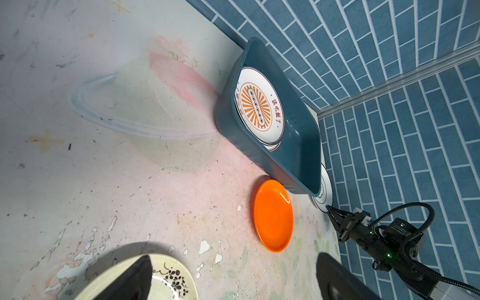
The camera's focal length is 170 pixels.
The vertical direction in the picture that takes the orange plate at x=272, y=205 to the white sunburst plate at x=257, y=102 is up.
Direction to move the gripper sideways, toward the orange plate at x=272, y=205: right.
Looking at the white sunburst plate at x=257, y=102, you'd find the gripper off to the left in this shot.
